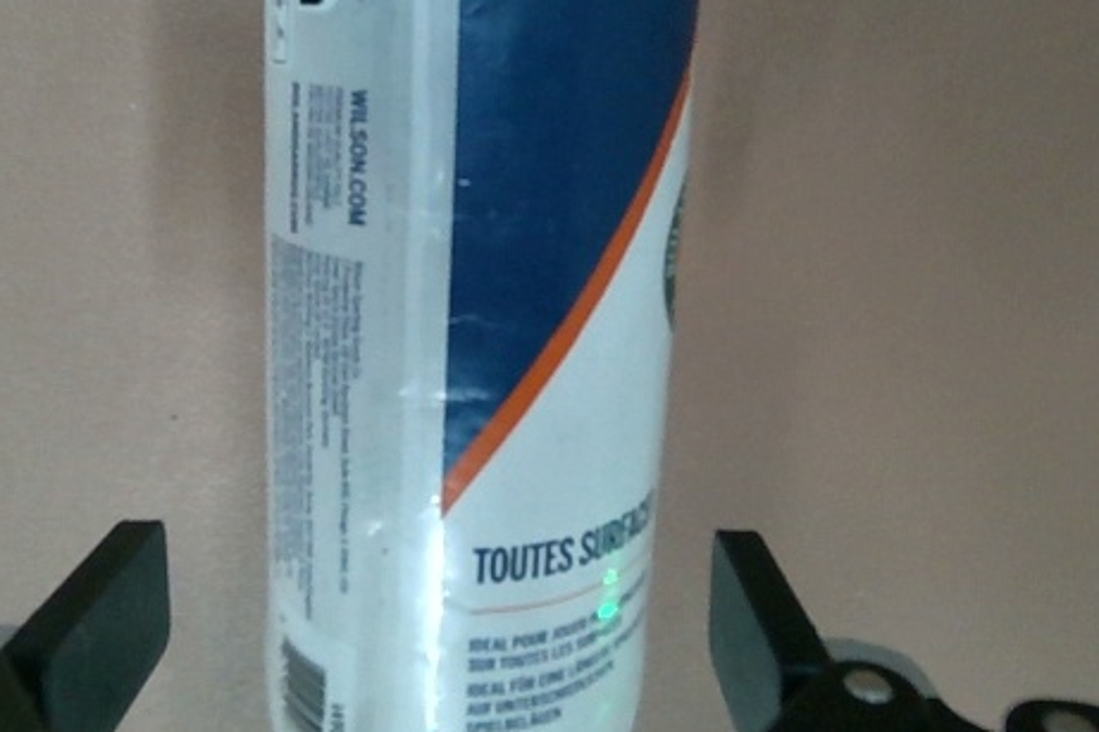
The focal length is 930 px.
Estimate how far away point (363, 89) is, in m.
0.129
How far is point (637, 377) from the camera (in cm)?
14.8
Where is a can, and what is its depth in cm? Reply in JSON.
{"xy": [492, 129], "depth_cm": 12.8}
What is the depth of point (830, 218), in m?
0.211
